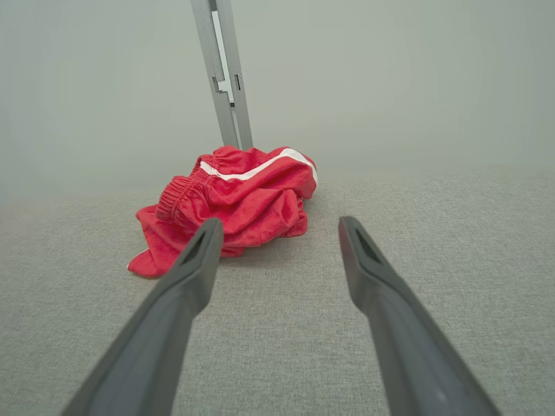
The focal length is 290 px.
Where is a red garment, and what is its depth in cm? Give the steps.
Location: (247, 187)
Edge pixels: (142, 224), (317, 179)
Apparent span = √((317 - 142)² + (224 - 179)²) = 181 px
Physical span ≈ 19.7 cm
Depth = focal length · physical span / apparent span = 290 · 19.7 / 181 = 31.6 cm
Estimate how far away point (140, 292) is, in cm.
27.7
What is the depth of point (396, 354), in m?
0.063
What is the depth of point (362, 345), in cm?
20.8
